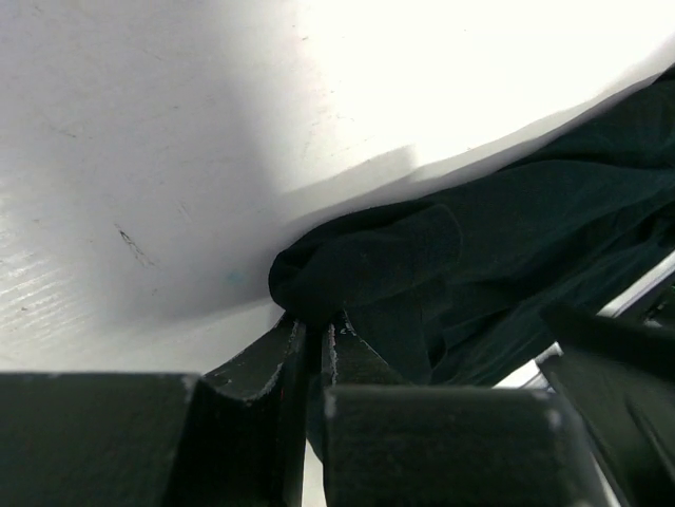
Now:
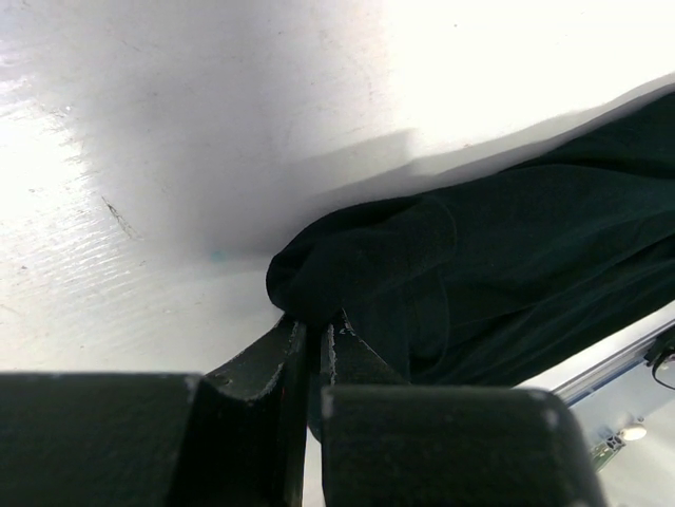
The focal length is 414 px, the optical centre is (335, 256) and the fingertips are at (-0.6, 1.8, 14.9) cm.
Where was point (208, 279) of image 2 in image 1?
[222, 304]
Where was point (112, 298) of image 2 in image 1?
[120, 334]
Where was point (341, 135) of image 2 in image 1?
[355, 145]
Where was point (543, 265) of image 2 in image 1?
[535, 261]
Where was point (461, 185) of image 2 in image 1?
[463, 188]
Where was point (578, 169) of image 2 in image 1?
[572, 163]
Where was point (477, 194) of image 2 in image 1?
[480, 196]
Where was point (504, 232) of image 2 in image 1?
[506, 232]
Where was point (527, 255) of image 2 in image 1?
[525, 252]
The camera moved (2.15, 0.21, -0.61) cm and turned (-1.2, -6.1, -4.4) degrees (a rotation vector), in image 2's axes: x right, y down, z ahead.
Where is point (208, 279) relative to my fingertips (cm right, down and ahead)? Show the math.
Same point in image 1: (222, 304)
Lens distortion: small
With the camera's turn undone = (222, 304) rotated by (1.2, 6.1, 4.4) degrees = (265, 287)
Parallax in x = 265 - 208 = 57 px
Pixels from centre = 265 - 335 = -70 px
Depth = (focal length · move right - pixels from centre · move ahead) / parallax = (414 · 2.15 - (-70) · (-0.61)) / 57 = (890.1 - 42.7) / 57 = 847.4 / 57 = 14.9 cm
Right of the camera = (x - centre x) · depth / focal length = (208 - 335) · 14.9 / 414 = -4.6 cm
Down from the camera = (y - centre y) · depth / focal length = (279 - 256) · 14.9 / 414 = 0.8 cm
From the fingertips = (right, down, depth) - fingertips = (-4.6, 0.8, 14.9) - (-0.6, 1.8, 14.9) = (-4.0, -1.0, 0.0) cm
Between the fingers? maybe
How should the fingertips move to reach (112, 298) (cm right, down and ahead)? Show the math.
Same point in image 1: (120, 334)
Lens distortion: small
With the camera's turn undone = (120, 334) rotated by (1.2, 6.1, 4.4) degrees = (169, 307)
Parallax in x = 169 - 112 = 57 px
Pixels from centre = 169 - 335 = -166 px
Depth = (focal length · move right - pixels from centre · move ahead) / parallax = (414 · 2.15 - (-166) · (-0.61)) / 57 = (890.1 - 101.26) / 57 = 788.84 / 57 = 13.8 cm
Right of the camera = (x - centre x) · depth / focal length = (112 - 335) · 13.8 / 414 = -7.4 cm
Down from the camera = (y - centre y) · depth / focal length = (298 - 256) · 13.8 / 414 = 1.4 cm
From the fingertips = (right, down, depth) - fingertips = (-7.4, 1.4, 13.8) - (-0.6, 1.8, 14.9) = (-6.8, -0.4, -1.1) cm
Between the fingers? no
